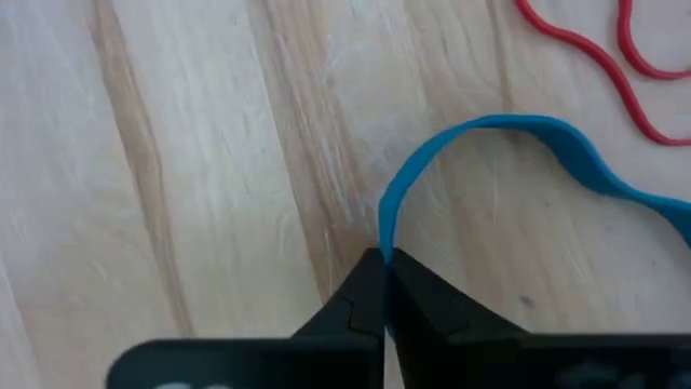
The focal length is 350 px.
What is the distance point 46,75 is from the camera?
4.07 inches

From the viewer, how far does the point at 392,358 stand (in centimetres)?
11.2

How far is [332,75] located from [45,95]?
0.086 meters

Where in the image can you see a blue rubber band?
(507,123)

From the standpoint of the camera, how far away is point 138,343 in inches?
4.33

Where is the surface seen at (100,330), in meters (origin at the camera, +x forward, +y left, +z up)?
(0.109, 0.078, -0.042)

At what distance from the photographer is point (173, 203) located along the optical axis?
10.7 cm

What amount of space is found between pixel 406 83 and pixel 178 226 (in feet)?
0.270

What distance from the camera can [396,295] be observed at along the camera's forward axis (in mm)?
85

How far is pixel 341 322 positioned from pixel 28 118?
0.373 feet

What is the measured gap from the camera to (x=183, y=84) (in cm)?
10.4

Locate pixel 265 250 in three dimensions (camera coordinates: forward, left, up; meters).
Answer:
(0.109, 0.026, -0.016)

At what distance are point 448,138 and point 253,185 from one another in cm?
6.1

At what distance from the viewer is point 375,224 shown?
10.9 centimetres

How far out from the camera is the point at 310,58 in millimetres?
105
